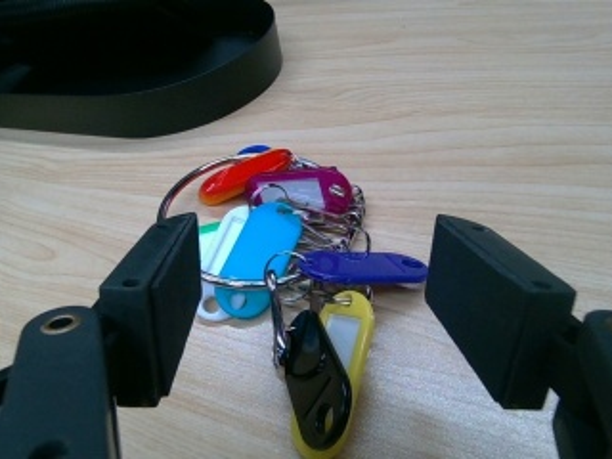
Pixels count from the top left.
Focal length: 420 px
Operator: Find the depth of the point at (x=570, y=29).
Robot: 26.8 centimetres
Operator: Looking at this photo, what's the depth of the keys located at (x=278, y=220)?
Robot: 16.0 centimetres
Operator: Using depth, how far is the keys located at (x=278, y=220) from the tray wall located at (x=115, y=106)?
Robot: 14.7 centimetres
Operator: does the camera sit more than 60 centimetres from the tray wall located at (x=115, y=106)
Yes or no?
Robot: no
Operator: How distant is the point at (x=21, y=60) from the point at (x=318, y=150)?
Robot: 31.2 centimetres
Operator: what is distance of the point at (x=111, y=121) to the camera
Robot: 25.0 centimetres
